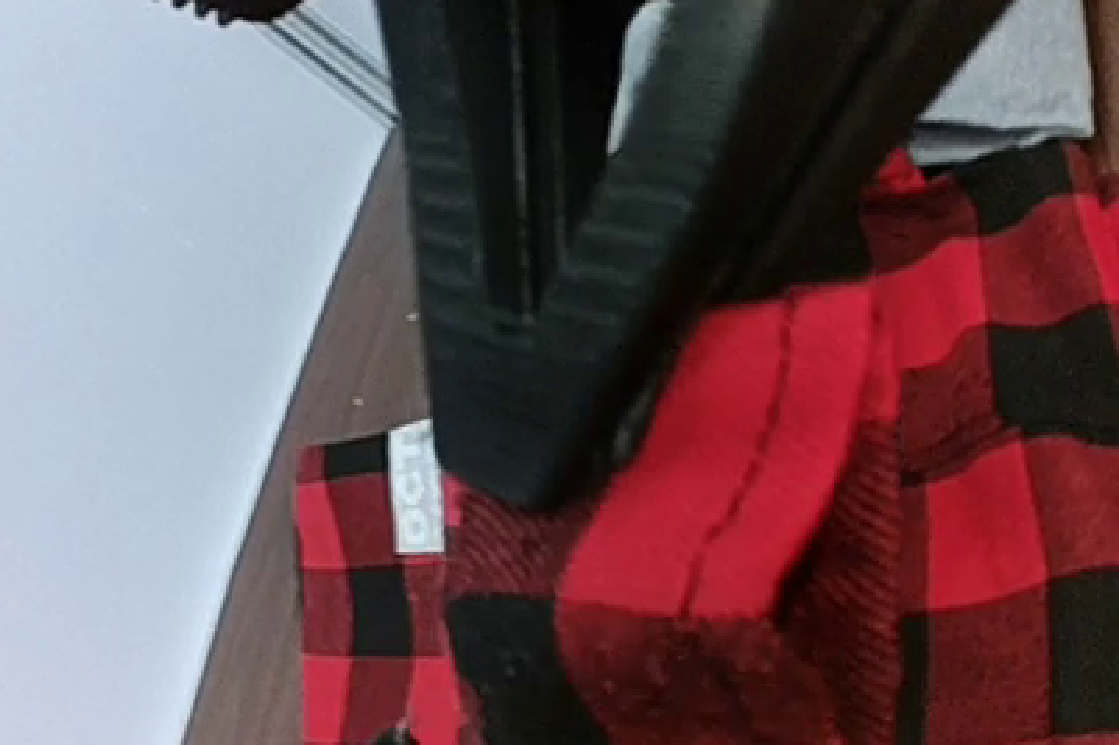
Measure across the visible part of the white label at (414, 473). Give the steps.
Physical size ≈ 5.0 cm
Endpoints: (411, 426), (420, 554)
Size in pixels = √((420 − 411)² + (554 − 426)²) = 128 px
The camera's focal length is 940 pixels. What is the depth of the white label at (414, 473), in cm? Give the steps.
Distance = focal length × physical size ÷ size in pixels = 940 × 5.0 ÷ 128 = 36.7 cm
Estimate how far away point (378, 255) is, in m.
0.62
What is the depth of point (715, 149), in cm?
6.6
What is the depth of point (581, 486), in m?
0.08
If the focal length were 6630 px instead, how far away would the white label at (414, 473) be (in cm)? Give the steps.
Distance = focal length × physical size ÷ size in pixels = 6630 × 5.0 ÷ 128 = 259.0 cm
